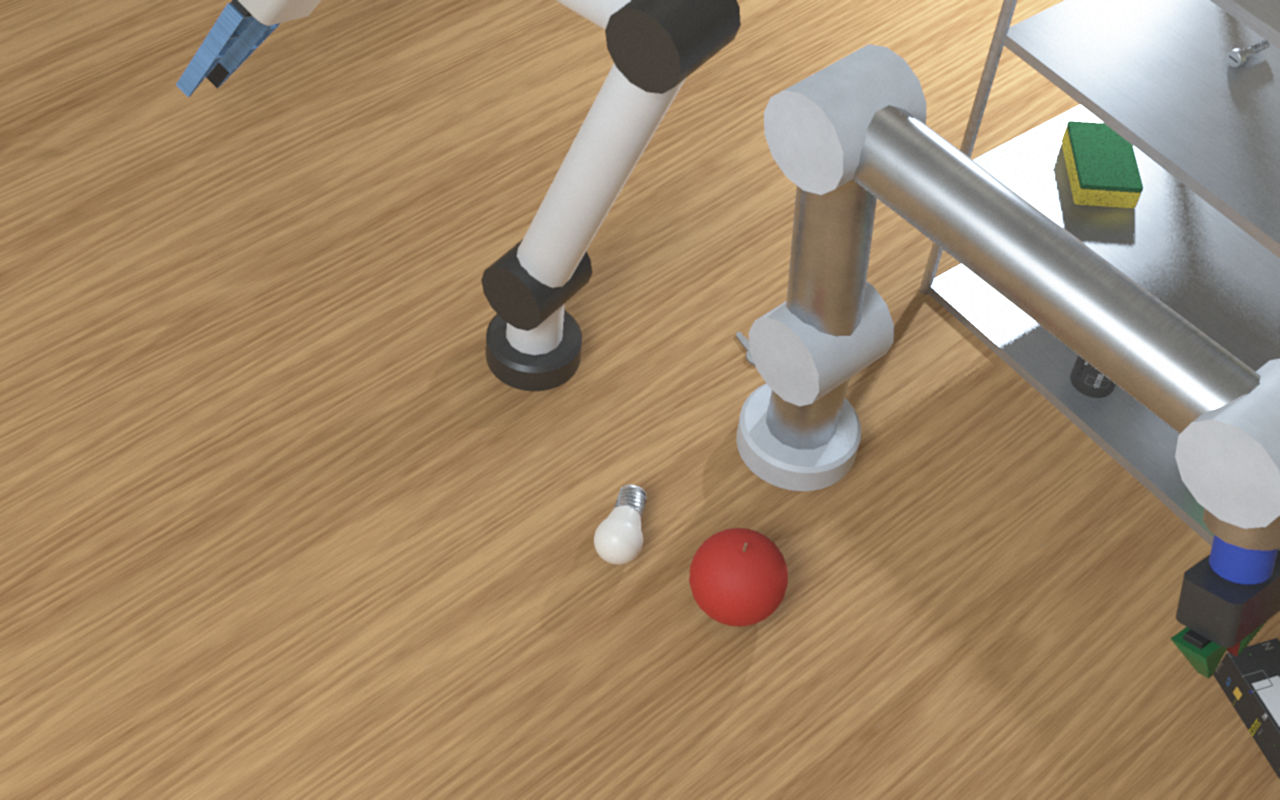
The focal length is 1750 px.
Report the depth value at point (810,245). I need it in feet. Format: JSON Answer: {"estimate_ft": 4.7}
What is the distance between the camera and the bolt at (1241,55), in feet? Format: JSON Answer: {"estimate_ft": 5.0}
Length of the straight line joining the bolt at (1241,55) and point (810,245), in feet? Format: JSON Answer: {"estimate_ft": 1.4}
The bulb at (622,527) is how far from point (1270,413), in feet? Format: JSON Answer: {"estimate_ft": 1.8}
